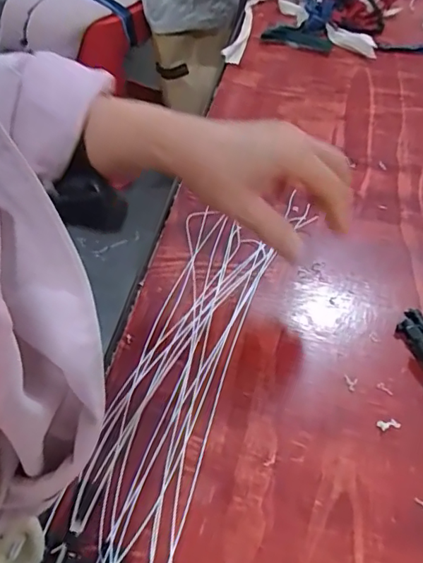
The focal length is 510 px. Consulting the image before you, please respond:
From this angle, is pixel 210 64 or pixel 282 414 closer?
pixel 282 414

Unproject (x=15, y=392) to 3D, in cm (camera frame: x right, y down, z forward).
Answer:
(-7.5, 4.3, 19.4)

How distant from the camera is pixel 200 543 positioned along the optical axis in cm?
31.1

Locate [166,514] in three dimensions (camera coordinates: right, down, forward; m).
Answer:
(-0.028, 0.145, 0.322)

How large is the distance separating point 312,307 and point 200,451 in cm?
16.2

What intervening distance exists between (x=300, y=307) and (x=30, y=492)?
272mm

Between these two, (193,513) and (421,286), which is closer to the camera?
(193,513)

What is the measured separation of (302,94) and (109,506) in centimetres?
57.1

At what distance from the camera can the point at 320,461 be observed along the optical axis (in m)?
0.350

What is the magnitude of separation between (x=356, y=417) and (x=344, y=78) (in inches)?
20.84

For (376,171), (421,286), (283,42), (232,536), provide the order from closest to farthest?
1. (232,536)
2. (421,286)
3. (376,171)
4. (283,42)

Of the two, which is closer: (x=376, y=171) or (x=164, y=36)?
(x=376, y=171)

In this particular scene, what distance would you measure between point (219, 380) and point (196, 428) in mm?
43

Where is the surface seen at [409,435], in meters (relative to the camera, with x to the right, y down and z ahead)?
(0.139, 0.108, 0.367)

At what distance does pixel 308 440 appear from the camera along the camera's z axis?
35.9 cm

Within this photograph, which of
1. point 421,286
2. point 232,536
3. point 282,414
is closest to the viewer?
point 232,536

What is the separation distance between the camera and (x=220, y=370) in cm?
39.4

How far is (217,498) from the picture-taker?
329mm

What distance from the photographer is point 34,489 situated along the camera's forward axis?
0.234m

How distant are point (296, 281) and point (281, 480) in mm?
183

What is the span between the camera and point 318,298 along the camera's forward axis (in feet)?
1.471

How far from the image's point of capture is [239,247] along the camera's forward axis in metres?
0.485

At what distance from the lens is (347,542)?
0.319 metres
